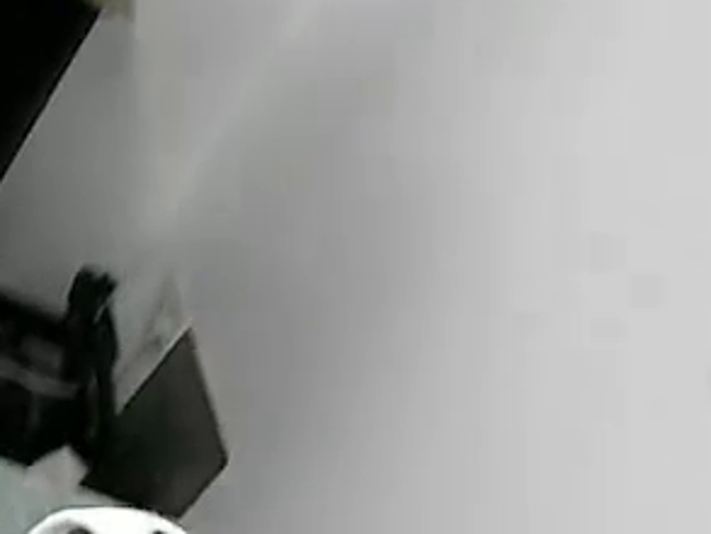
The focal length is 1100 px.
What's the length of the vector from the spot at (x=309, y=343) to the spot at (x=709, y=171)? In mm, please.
Best guess: 478 mm.
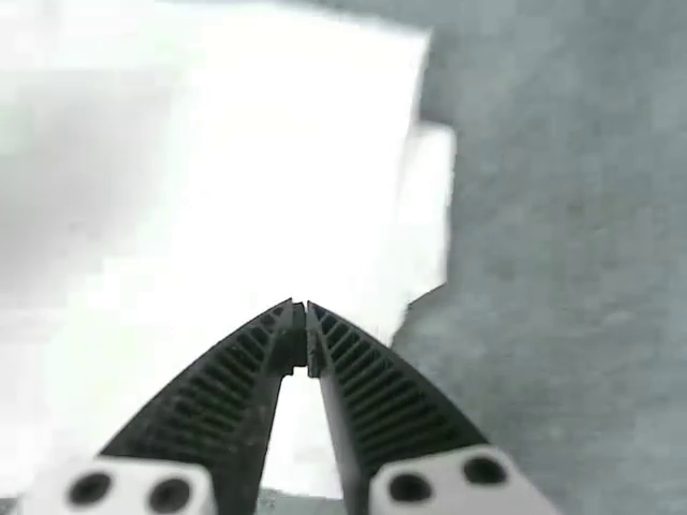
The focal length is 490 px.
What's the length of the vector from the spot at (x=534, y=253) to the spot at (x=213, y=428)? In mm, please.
Best guess: 143 mm.
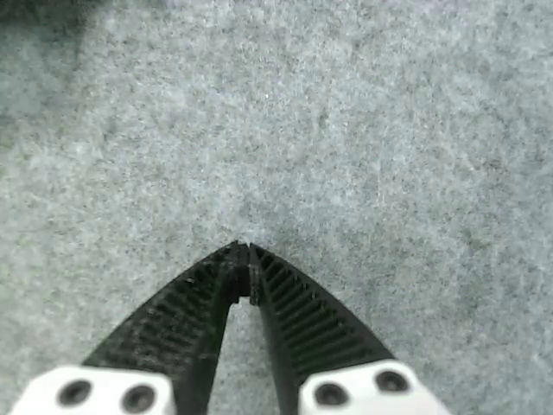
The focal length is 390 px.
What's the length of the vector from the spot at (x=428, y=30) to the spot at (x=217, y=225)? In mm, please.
Best guess: 104 mm.
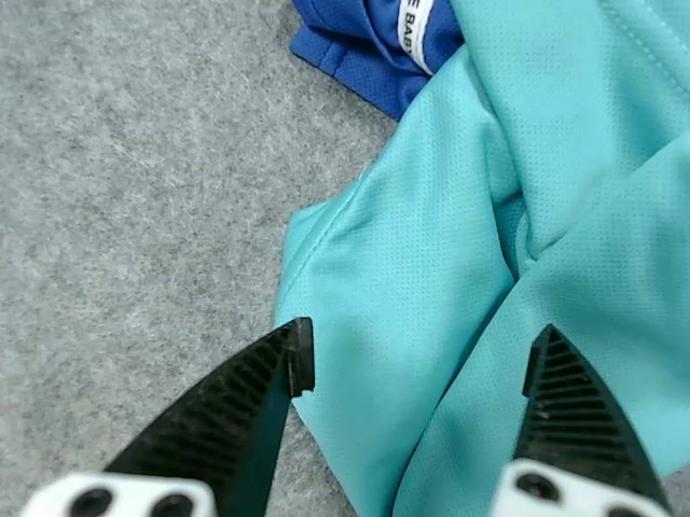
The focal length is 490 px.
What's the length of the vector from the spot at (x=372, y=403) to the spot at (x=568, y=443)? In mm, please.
Best guess: 71 mm.
